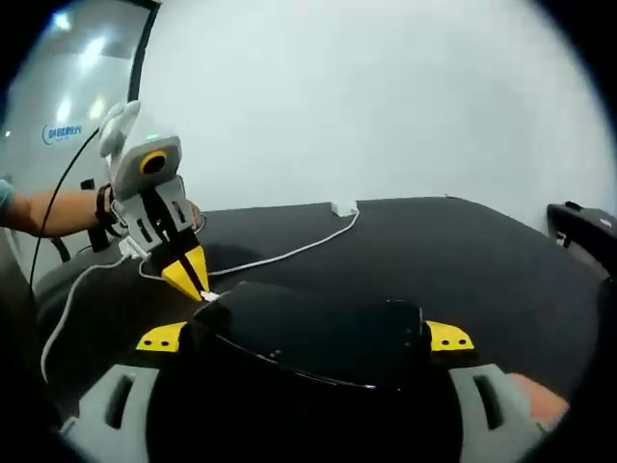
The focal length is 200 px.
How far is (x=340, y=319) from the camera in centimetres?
10.7

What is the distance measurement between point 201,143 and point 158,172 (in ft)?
1.985

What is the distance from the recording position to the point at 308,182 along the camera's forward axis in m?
0.598

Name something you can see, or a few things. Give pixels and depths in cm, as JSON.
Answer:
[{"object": "phone", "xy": [308, 333], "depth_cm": 10.0}]

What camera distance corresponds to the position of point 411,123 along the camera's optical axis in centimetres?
46.7

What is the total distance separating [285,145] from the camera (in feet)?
1.885

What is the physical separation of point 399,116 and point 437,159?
16.6cm

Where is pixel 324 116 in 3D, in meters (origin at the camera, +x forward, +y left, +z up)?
(0.520, -0.049, 0.333)

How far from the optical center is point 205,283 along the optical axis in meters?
0.180

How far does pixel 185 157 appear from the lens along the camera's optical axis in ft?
2.179

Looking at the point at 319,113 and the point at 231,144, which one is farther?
the point at 231,144

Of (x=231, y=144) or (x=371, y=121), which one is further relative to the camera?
(x=231, y=144)

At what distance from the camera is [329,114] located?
514mm

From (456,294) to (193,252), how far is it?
0.245 meters

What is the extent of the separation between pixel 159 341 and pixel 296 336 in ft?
0.231

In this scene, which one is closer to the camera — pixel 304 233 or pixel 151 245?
pixel 151 245

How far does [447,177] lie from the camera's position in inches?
19.16

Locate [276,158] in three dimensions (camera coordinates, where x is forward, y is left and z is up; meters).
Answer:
(0.596, 0.097, 0.226)
